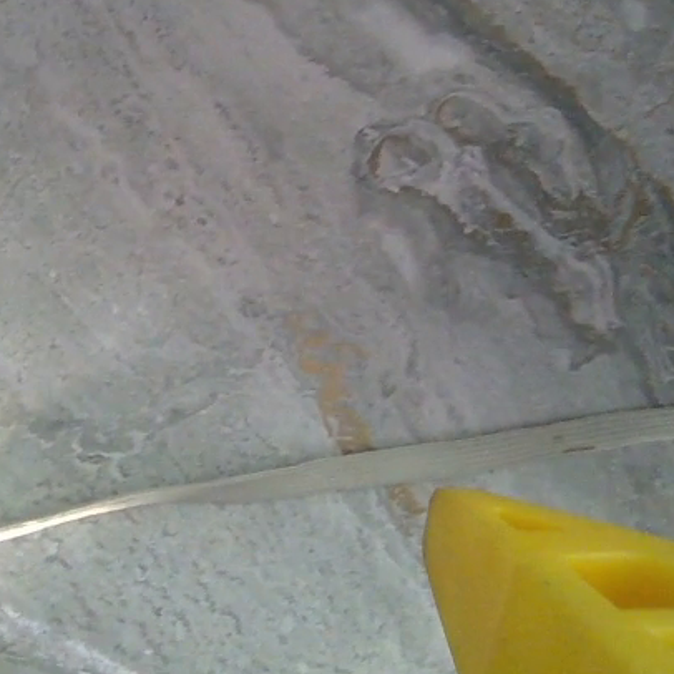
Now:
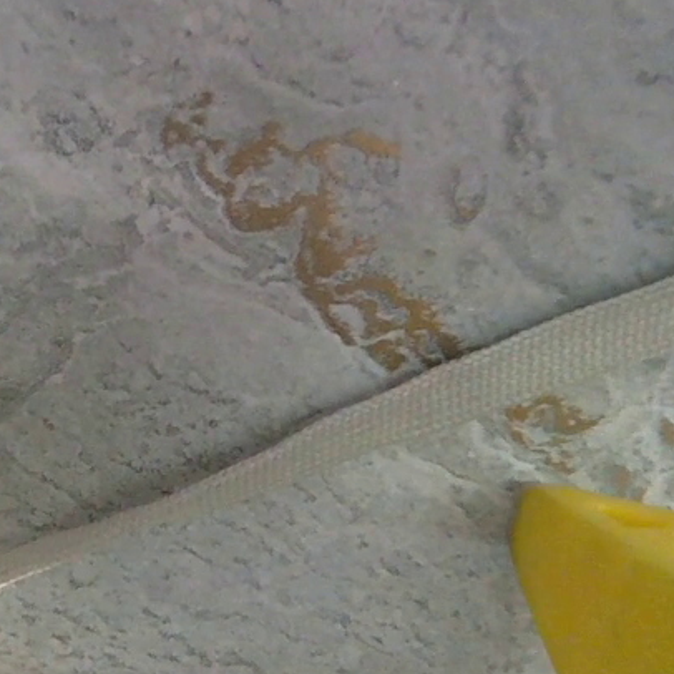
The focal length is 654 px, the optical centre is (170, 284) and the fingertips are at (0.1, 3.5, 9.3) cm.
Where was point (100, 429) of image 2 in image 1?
[213, 444]
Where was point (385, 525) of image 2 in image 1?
[324, 541]
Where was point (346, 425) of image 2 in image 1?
[324, 464]
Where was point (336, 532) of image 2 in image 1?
[301, 539]
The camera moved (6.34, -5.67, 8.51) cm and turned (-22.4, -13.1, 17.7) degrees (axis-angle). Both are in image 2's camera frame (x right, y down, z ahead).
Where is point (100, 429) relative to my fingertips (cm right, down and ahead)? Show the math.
Same point in image 1: (213, 444)
Lens distortion: small
Corrected for the turn = (213, 444) rotated by (22.4, 13.1, -17.7) degrees = (375, 143)
Parallax in y = 143 - 429 = -286 px
Pixels from centre = 143 - 284 = -141 px
Depth = (focal length · move down - pixels from centre · move ahead) / parallax = (654 · (-5.67) - (-141) · 8.51) / (-286) = (-3708.18 - (-1199.91)) / (-286) = -2508.27 / (-286) = 8.8 cm
Right of the camera = (x - centre x) · depth / focal length = (100 - 170) · 8.8 / 654 = -0.9 cm
Down from the camera = (y - centre y) · depth / focal length = (429 - 284) · 8.8 / 654 = 2.0 cm
Offset = (right, down, depth) - fingertips = (-0.9, 2.0, 8.8) - (0.1, 3.5, 9.3) = (-1.0, -1.5, -0.5) cm
Would the fingertips close on that exact spot? maybe
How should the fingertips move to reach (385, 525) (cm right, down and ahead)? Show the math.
Same point in image 1: (324, 541)
Lens distortion: small
Corrected for the turn = (324, 541) rotated by (22.4, 13.1, -17.7) degrees = (514, 203)
Parallax in y = 203 - 525 = -322 px
Pixels from centre = 203 - 284 = -81 px
Depth = (focal length · move down - pixels from centre · move ahead) / parallax = (654 · (-5.67) - (-81) · 8.51) / (-322) = (-3708.18 - (-689.31)) / (-322) = -3018.87 / (-322) = 9.4 cm
Right of the camera = (x - centre x) · depth / focal length = (385 - 170) · 9.4 / 654 = 3.1 cm
Down from the camera = (y - centre y) · depth / focal length = (525 - 284) · 9.4 / 654 = 3.5 cm
Offset = (right, down, depth) - fingertips = (3.1, 3.5, 9.4) - (0.1, 3.5, 9.3) = (3.0, 0.0, 0.1) cm
Would the fingertips close on that exact spot? maybe
